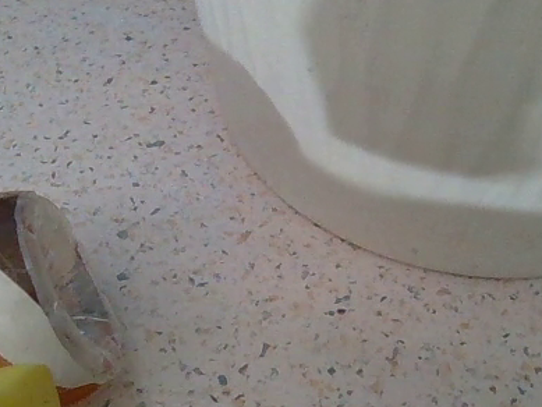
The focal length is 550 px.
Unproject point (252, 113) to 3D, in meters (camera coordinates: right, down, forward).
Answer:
(-0.006, -0.031, 0.187)

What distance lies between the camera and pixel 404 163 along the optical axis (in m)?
0.150

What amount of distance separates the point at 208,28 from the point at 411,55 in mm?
88

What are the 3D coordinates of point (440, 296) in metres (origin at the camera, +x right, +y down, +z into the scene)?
(0.058, 0.031, 0.182)

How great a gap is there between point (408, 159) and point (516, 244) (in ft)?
0.163

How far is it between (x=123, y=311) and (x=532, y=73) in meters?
0.141

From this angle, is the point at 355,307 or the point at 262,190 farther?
the point at 262,190

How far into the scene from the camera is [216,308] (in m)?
0.182

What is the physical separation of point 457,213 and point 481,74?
0.054 m

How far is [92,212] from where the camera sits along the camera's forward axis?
0.679ft

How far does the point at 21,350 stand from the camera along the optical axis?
11.4cm

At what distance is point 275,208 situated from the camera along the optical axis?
206 millimetres

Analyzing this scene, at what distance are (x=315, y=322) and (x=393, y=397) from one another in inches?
1.32

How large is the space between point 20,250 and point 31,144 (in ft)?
0.389

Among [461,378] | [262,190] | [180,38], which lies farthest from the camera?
[180,38]

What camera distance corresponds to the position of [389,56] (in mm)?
123

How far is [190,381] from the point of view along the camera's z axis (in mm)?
168

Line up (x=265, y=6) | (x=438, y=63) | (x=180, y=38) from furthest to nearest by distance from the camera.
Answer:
(x=180, y=38), (x=265, y=6), (x=438, y=63)

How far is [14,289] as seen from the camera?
0.117 m

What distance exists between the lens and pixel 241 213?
0.205 m

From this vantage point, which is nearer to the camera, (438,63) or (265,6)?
(438,63)

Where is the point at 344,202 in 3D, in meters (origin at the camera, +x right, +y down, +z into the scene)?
(0.024, 0.000, 0.178)

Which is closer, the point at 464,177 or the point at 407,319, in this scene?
the point at 464,177
